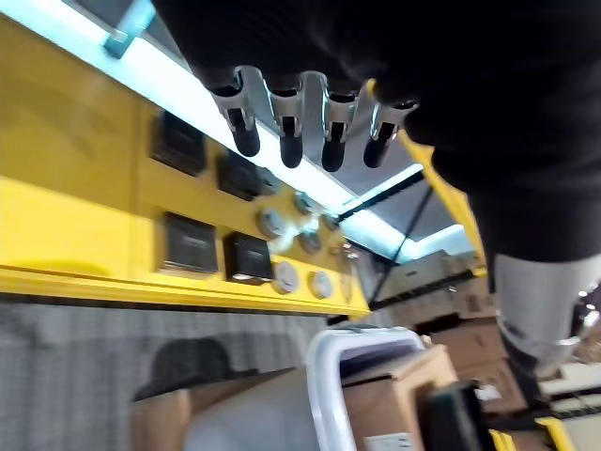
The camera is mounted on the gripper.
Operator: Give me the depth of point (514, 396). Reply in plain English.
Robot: The distance from the camera to point (514, 396) is 1.52 meters.
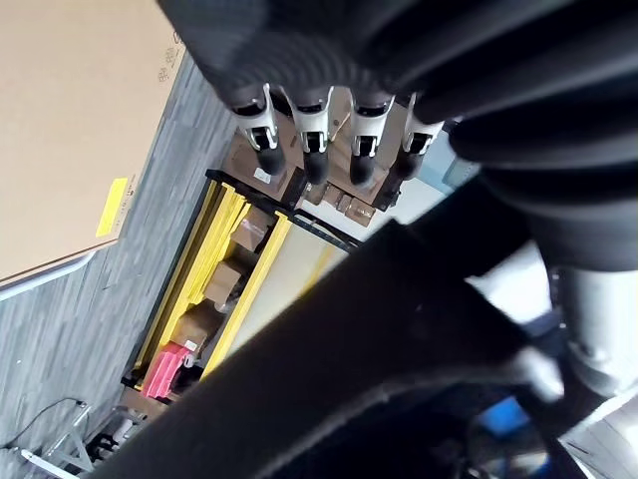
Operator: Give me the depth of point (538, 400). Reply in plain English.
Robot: The distance from the camera to point (538, 400) is 0.15 meters.
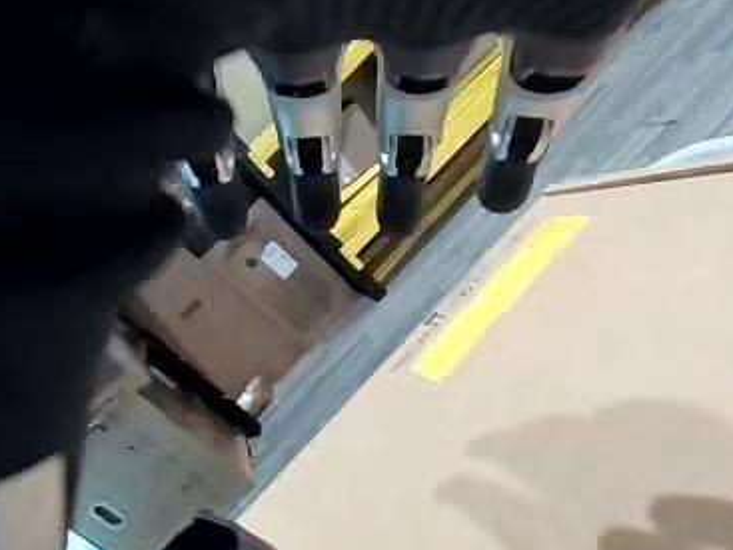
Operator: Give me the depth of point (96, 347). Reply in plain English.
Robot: The distance from the camera to point (96, 347) is 0.06 meters.
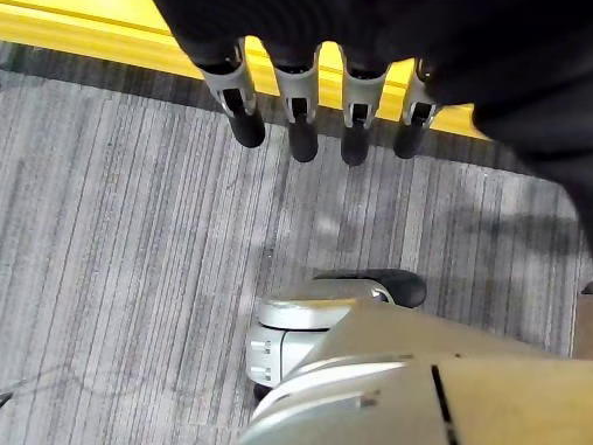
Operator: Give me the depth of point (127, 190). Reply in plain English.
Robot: The distance from the camera to point (127, 190) is 0.64 meters.
